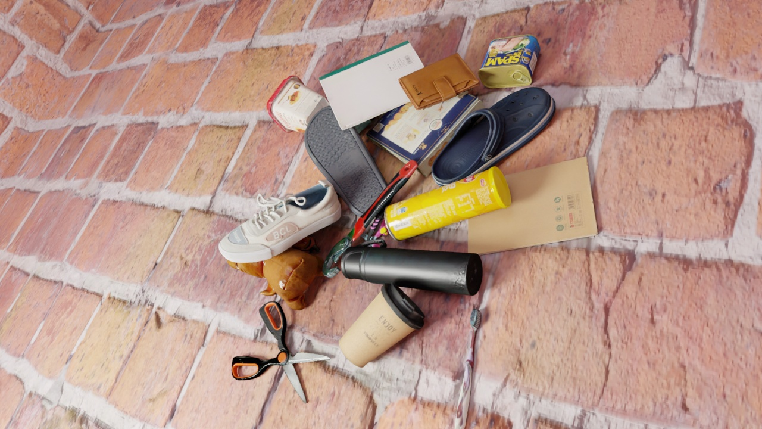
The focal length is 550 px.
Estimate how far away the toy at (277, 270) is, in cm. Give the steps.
Edges: (227, 264), (313, 238)
Physical span across the view ≈ 17.6 cm
Span in pixels = √((313 - 227)² + (264 - 238)²) = 90 px
Depth = focal length × physical span / span in pixels = 550 × 17.6 / 90 = 107.6 cm
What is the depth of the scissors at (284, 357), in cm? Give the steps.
Edges: (277, 302), (236, 380)
Physical span across the view ≈ 16.4 cm
Span in pixels = √((277 - 236)² + (380 - 302)²) = 88 px
Depth = focal length × physical span / span in pixels = 550 × 16.4 / 88 = 102.5 cm
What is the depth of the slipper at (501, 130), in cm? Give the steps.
Edges: (431, 174), (550, 95)
Physical span across the view ≈ 25.4 cm
Span in pixels = √((550 - 431)² + (174 - 95)²) = 143 px
Depth = focal length × physical span / span in pixels = 550 × 25.4 / 143 = 97.7 cm
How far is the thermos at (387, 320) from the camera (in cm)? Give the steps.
Edges: (348, 360), (410, 298)
Physical span across the view ≈ 14.3 cm
Span in pixels = √((410 - 348)² + (360 - 298)²) = 88 px
Depth = focal length × physical span / span in pixels = 550 × 14.3 / 88 = 89.4 cm
